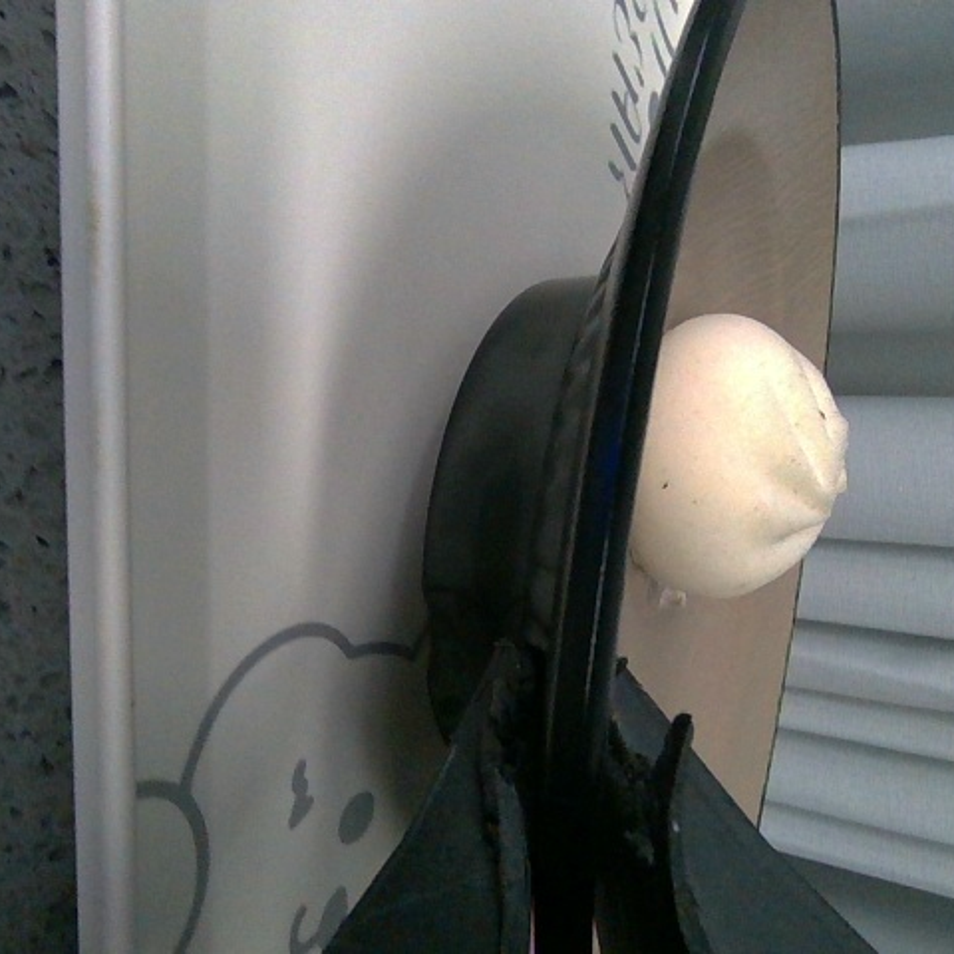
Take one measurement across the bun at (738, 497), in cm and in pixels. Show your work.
Physical size: about 5.1 cm
Edge pixels: (721, 597), (768, 329)
Size in pixels = sqrt((768 - 721)^2 + (597 - 329)^2) = 272 px
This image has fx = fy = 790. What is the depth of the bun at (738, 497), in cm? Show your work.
Depth = focal length * physical size / size in pixels = 790 * 5.1 / 272 = 14.8 cm
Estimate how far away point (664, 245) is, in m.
0.07
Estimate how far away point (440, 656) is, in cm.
14.5
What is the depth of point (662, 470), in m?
0.14
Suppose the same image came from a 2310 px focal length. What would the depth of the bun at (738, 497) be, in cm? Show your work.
Depth = focal length * physical size / size in pixels = 2310 * 5.1 / 272 = 43.3 cm
